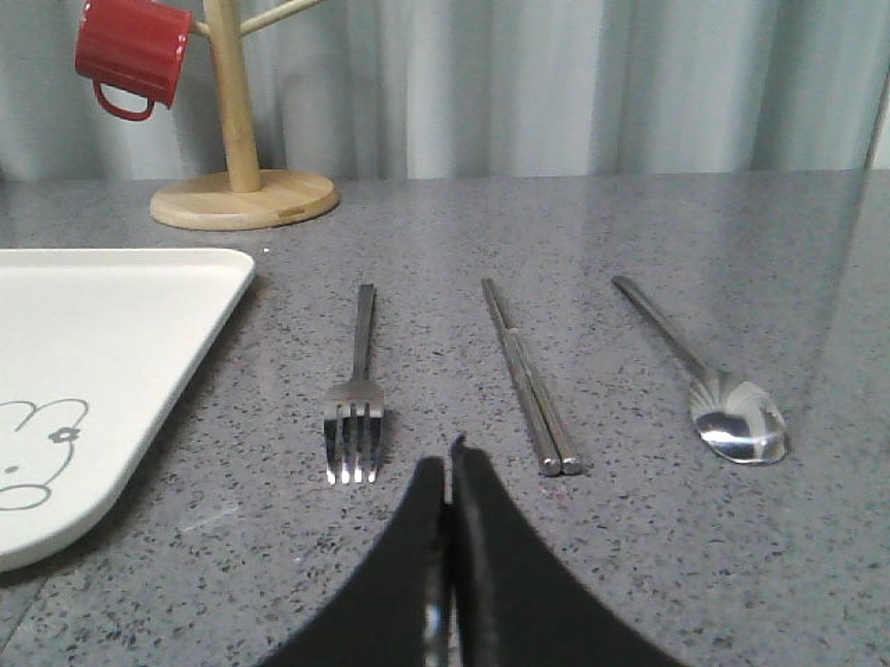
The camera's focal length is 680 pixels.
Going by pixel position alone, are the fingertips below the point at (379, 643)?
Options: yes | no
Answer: no
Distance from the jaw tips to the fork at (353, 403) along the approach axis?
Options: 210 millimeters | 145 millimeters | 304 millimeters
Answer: 145 millimeters
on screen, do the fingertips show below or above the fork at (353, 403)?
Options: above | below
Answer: below
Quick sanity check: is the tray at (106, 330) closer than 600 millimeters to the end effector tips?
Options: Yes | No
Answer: Yes
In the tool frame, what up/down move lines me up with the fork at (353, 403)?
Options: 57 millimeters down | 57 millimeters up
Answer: 57 millimeters down
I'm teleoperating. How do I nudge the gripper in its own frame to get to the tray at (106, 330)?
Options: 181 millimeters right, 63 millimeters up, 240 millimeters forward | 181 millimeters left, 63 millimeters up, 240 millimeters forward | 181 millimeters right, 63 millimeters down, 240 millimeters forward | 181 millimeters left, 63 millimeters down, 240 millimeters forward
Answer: 181 millimeters left, 63 millimeters down, 240 millimeters forward
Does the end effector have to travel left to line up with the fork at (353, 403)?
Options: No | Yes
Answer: Yes
